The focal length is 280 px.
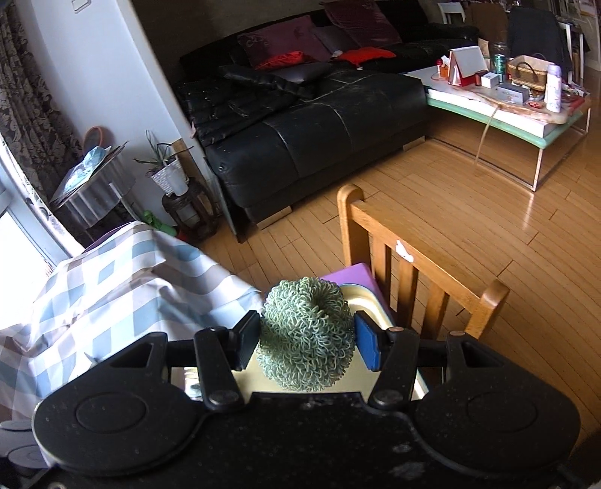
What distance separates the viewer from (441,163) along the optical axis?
3.718 feet

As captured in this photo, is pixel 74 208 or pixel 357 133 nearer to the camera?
pixel 74 208

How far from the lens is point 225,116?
104.9cm

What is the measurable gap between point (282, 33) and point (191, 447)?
7.966 ft

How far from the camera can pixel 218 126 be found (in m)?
1.03

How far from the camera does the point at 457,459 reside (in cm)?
3.5

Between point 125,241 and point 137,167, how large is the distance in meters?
0.56

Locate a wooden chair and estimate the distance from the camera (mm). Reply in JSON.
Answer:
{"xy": [413, 271], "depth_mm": 290}

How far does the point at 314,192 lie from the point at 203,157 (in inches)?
21.13

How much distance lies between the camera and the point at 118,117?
0.91m

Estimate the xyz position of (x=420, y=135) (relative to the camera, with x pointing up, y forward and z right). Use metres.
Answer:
(0.564, 1.256, 0.564)

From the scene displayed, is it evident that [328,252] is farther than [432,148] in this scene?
No

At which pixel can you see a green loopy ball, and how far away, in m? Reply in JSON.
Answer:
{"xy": [308, 335], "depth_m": 0.116}

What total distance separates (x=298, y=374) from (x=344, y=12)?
2722mm

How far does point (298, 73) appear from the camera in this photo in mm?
1226

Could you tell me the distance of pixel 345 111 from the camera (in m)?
1.01

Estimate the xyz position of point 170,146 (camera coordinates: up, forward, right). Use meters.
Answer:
(0.453, 1.088, -0.613)

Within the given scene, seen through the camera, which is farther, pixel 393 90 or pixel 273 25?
pixel 273 25

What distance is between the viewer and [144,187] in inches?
42.89
